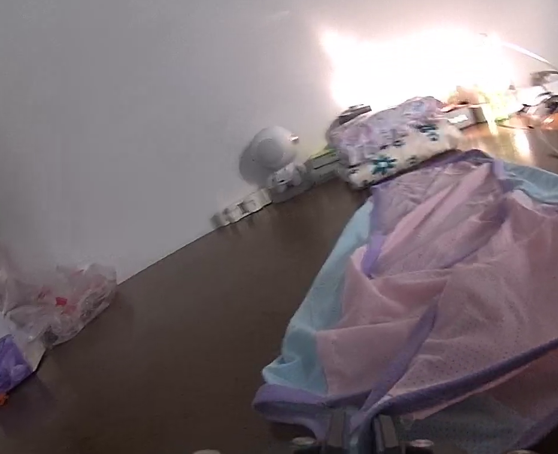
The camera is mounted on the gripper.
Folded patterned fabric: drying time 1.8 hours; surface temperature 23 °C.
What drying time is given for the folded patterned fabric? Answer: The drying time given for the folded patterned fabric is 1.8 hours.
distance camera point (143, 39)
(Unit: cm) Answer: roughly 80.2cm
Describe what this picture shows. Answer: A pink and light blue mesh garment with purple trim lies on a dark brown surface in front of gripper jaws, with folded patterned fabric, a small white figure-like object and a clear plastic bag near a pale wall.
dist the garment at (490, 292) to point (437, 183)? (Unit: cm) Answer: roughly 29.6cm
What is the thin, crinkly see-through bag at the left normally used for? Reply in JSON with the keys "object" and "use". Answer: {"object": "plastic bag", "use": "holding or carrying items"}
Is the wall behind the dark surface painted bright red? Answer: No, the wall is a plain pale grey or white.
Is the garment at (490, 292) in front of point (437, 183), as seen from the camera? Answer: yes
